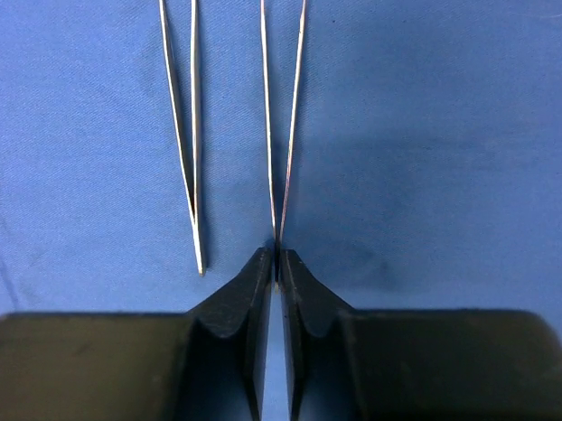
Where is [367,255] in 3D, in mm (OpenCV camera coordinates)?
(36, 19, 150)

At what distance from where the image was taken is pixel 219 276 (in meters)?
0.159

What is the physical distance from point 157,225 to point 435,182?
0.114m

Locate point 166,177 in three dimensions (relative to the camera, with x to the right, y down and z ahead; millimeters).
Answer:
(-46, -13, 142)

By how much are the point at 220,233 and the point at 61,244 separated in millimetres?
74

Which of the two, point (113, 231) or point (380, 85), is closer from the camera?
point (380, 85)

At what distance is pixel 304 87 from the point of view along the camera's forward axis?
0.126 metres

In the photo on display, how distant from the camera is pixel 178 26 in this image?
4.75 inches

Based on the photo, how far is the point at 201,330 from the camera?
3.9 centimetres

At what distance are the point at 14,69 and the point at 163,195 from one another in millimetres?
71

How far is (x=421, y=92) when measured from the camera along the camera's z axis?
0.407ft

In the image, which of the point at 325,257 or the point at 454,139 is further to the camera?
the point at 325,257

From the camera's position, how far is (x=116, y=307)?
0.168m

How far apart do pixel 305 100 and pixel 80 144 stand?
9.0 cm

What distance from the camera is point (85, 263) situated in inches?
6.34

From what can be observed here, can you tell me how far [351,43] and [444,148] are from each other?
5.1 cm

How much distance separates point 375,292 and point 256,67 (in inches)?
4.15

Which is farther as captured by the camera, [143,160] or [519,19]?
[143,160]

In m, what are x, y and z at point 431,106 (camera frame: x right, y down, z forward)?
(0.053, -0.037, 0.126)

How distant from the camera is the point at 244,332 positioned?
75 millimetres

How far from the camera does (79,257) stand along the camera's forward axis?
6.31 inches
